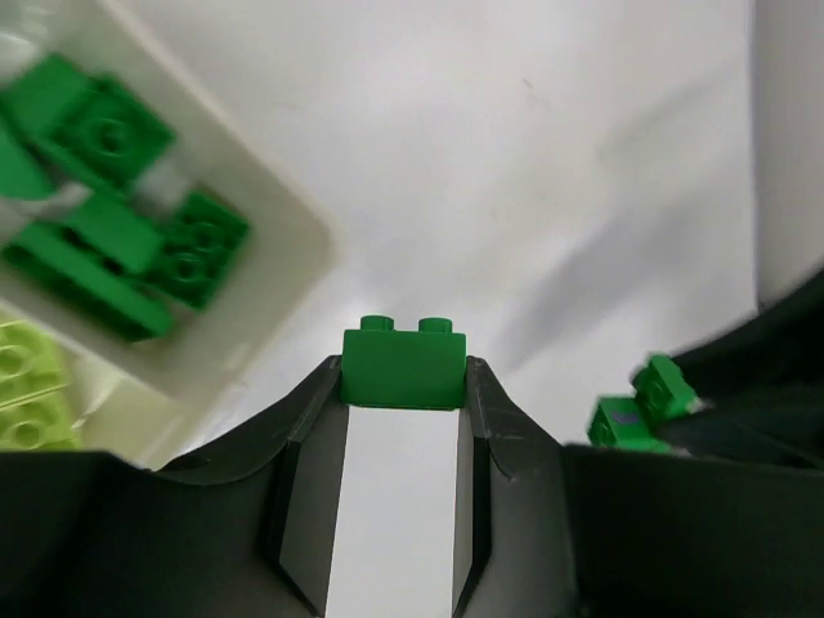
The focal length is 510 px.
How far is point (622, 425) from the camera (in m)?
0.27
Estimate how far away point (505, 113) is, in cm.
33.4
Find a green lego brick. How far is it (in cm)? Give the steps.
Position in the image: (393, 367)
Opposite edges: (343, 360), (465, 365)
Apparent size = sqrt((465 - 343)**2 + (365 - 360)**2) = 122 px
True size ~ 3.2 cm
Depth = focal length * true size / apparent size = 510 * 3.2 / 122 = 13.4 cm
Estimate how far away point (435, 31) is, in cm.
29.4
